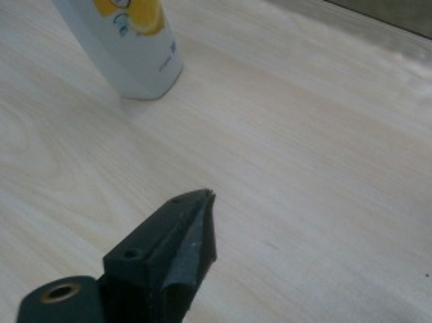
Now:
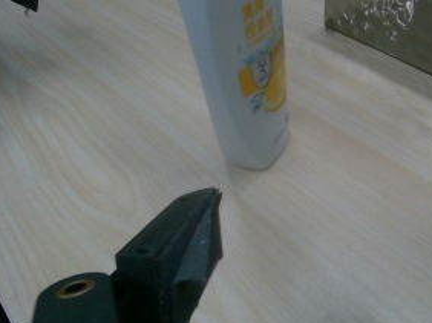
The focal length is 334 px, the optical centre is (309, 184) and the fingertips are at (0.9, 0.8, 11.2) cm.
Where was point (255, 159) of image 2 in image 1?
[145, 90]
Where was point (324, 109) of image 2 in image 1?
[218, 41]
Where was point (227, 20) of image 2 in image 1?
out of view
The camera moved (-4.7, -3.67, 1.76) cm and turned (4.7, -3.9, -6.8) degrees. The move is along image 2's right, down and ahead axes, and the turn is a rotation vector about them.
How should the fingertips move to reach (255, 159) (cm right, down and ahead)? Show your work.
Match in image 1: (145, 90)
Lens distortion: small
Without the rotation = (145, 90) rotated by (-4.7, 3.9, 6.8) degrees = (185, 105)
Disparity in x = 185 - 255 = -70 px
Pixels from centre = 185 - 309 = -124 px
Depth = (focal length · move right - pixels from centre · move ahead) / disparity = (334 · (-4.7) - (-124) · 1.76) / (-70) = (-1569.8 - (-218.24)) / (-70) = -1351.56 / (-70) = 19.3 cm
Right of the camera = (x - centre x) · depth / focal length = (255 - 309) · 19.3 / 334 = -3.1 cm
Down from the camera = (y - centre y) · depth / focal length = (159 - 184) · 19.3 / 334 = -1.4 cm
From the fingertips = (right, down, depth) - fingertips = (-3.1, -1.4, 19.3) - (0.9, 0.8, 11.2) = (-4.0, -2.2, 8.1) cm
Between the fingers? no
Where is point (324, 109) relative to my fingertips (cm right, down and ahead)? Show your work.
Match in image 1: (218, 41)
Lens distortion: small
Without the rotation = (218, 41) rotated by (-4.7, 3.9, 6.8) degrees = (260, 66)
Disparity in x = 260 - 324 = -64 px
Pixels from centre = 260 - 309 = -49 px
Depth = (focal length · move right - pixels from centre · move ahead) / disparity = (334 · (-4.7) - (-49) · 1.76) / (-64) = (-1569.8 - (-86.24)) / (-64) = -1483.56 / (-64) = 23.2 cm
Right of the camera = (x - centre x) · depth / focal length = (324 - 309) · 23.2 / 334 = 1.0 cm
Down from the camera = (y - centre y) · depth / focal length = (109 - 184) · 23.2 / 334 = -5.2 cm
From the fingertips = (right, down, depth) - fingertips = (1.0, -5.2, 23.2) - (0.9, 0.8, 11.2) = (0.1, -6.0, 12.0) cm
Between the fingers? no
